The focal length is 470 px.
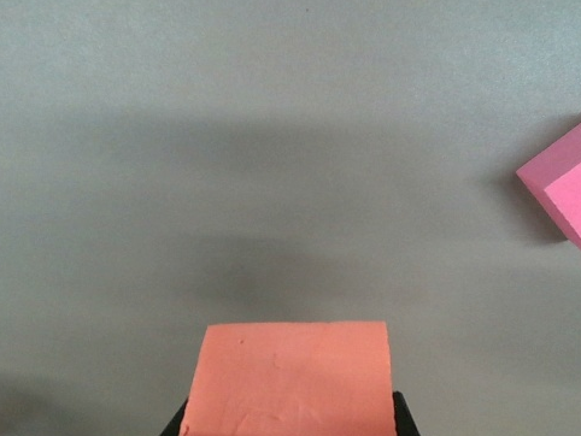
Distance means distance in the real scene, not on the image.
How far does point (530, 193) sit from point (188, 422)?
251 millimetres

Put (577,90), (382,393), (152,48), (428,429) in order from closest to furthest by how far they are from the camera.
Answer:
1. (382,393)
2. (577,90)
3. (152,48)
4. (428,429)

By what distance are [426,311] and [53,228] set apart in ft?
0.942

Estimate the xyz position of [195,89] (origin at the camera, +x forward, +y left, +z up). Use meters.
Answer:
(0.319, 0.062, 0.085)

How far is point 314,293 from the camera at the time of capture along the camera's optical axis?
0.337 metres

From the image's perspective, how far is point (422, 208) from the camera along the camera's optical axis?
1.001 feet

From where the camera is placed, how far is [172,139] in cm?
33.1

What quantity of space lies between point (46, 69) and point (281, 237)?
0.199 metres

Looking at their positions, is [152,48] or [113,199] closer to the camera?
[152,48]

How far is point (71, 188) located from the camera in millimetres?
358

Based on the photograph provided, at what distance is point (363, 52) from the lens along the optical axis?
11.42 inches

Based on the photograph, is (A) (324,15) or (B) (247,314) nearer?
(A) (324,15)

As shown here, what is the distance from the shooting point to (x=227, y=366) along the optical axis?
5.83 inches

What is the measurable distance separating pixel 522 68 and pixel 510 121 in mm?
31

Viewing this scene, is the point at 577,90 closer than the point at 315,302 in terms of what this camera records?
Yes

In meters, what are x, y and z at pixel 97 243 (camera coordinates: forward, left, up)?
(0.366, 0.147, -0.020)

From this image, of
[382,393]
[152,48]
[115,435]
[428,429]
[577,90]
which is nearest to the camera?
[382,393]

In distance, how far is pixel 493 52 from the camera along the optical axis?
27.4 centimetres

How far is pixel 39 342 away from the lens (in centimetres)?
40.3

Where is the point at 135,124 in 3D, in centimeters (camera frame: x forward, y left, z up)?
(33.4, 10.6, 6.4)

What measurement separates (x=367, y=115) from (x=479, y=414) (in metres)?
0.236

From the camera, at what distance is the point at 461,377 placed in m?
0.329

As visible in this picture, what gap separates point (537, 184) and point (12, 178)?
1.191ft
